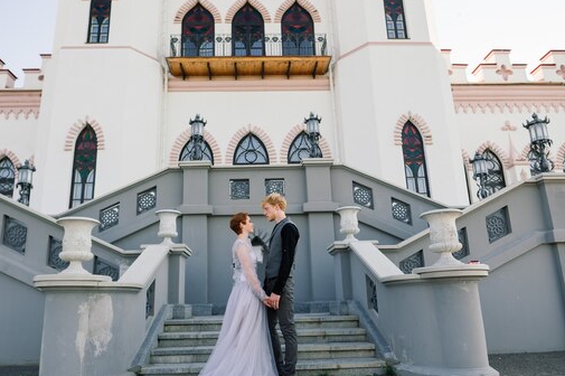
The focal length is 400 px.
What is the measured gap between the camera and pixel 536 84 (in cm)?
1653

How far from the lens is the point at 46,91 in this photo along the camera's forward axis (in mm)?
13151

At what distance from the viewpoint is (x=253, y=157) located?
13916 millimetres

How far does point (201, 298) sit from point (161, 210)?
6.40 ft

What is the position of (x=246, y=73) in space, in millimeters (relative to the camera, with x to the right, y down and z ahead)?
(-1308, -4109, 14443)

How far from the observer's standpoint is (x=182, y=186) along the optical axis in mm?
8558

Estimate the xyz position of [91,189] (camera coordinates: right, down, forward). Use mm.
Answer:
(-6075, 60, 12342)

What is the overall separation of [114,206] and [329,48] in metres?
10.2

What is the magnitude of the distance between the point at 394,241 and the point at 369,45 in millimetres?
8292

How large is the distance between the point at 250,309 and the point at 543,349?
5.66 meters

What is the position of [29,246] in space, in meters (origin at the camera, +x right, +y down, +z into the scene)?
(-4.57, 1.06, 6.93)

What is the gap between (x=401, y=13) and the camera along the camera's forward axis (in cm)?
1505

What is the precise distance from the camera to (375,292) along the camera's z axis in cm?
606

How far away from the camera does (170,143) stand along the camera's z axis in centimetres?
1363

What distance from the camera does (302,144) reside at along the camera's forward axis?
1403cm

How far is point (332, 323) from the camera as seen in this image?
6281 mm

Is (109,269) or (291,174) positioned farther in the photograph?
(291,174)

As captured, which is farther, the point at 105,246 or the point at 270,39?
the point at 270,39

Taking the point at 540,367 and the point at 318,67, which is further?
the point at 318,67

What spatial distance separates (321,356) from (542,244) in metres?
4.87

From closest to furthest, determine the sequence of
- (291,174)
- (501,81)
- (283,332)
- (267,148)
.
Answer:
(283,332)
(291,174)
(267,148)
(501,81)

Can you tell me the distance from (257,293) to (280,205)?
1.04m

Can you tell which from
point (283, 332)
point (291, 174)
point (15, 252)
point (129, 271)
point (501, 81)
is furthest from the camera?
point (501, 81)
